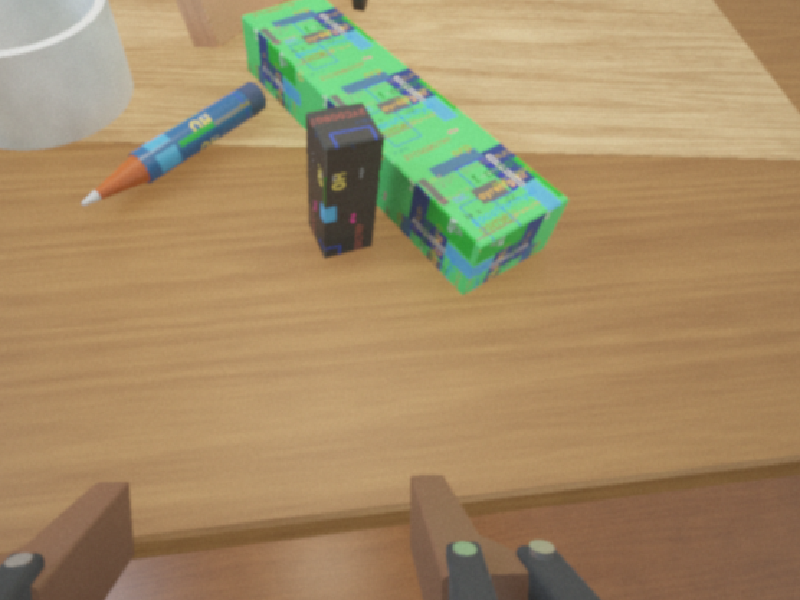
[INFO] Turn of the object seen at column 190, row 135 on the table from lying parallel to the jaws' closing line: 49 degrees
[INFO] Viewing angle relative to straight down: 36 degrees
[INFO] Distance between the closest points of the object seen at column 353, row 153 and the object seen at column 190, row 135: 7.3 cm
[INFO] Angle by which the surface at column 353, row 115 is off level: 0 degrees
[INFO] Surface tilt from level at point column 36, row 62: 90 degrees
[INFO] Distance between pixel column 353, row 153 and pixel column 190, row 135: 11.0 cm
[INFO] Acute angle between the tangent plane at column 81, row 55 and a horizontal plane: 90 degrees
